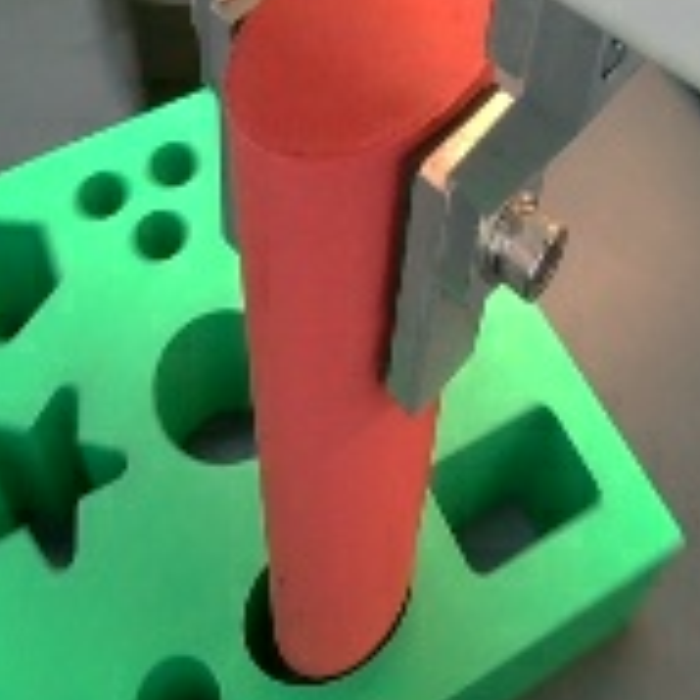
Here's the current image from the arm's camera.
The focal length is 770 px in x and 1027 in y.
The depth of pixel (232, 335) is 30.1 cm.
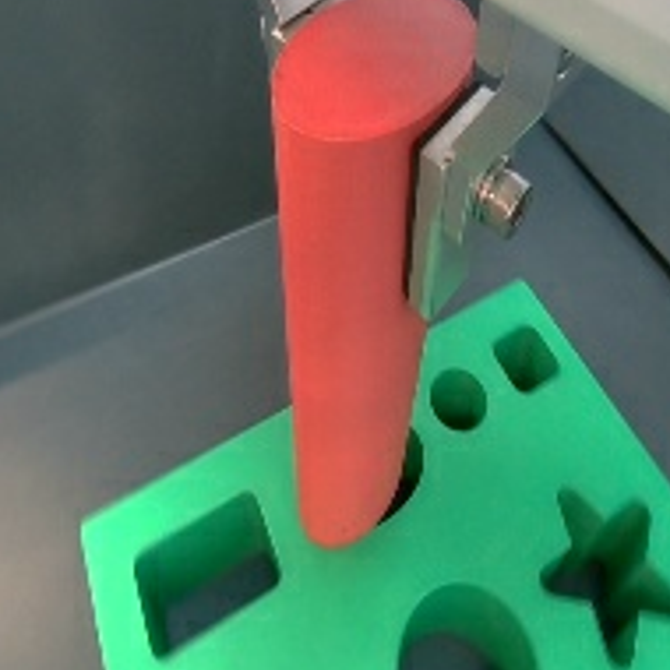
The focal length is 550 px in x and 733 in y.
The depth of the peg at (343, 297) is 12.8 cm.
